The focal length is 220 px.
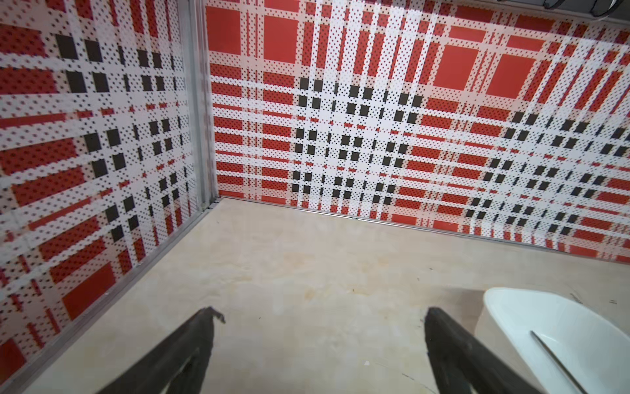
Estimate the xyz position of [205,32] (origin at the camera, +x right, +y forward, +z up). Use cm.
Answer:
(-23.0, 45.5, 31.3)

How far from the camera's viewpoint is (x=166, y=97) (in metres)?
0.414

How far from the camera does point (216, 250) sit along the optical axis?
1.341 feet

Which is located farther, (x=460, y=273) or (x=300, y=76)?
(x=300, y=76)

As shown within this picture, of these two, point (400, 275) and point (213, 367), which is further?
point (400, 275)

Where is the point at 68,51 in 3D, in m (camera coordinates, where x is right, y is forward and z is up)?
(-0.291, 0.258, 0.157)

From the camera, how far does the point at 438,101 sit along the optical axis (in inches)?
18.93

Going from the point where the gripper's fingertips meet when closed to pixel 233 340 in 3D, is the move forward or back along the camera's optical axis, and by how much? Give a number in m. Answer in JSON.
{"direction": "forward", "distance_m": 0.171}

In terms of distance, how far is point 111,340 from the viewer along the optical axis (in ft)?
0.834

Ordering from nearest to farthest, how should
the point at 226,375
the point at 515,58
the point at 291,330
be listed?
the point at 226,375, the point at 291,330, the point at 515,58

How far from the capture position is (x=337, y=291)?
1.145 ft

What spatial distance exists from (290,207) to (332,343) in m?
0.364

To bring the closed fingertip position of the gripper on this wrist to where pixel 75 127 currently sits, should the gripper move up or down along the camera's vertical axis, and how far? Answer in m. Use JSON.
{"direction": "up", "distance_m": 0.130}

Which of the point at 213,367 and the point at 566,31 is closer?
the point at 213,367

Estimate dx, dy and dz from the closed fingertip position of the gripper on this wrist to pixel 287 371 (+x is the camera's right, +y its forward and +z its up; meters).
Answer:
(-0.031, 0.148, -0.131)

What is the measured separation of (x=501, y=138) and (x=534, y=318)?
361mm

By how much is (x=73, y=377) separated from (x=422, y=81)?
0.661 m

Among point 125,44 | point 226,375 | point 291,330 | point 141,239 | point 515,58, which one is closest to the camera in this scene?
point 226,375

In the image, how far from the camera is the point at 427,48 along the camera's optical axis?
442mm

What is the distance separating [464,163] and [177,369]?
0.624 meters

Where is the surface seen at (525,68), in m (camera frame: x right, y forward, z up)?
(0.423, 0.444, 0.239)

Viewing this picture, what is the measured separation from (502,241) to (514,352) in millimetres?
404

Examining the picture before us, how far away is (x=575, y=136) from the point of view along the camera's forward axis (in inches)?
19.24

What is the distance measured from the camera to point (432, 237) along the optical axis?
52.2 centimetres

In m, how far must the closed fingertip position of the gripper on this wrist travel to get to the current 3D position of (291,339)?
0.216

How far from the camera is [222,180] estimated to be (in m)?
0.586

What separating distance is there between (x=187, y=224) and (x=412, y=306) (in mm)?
483
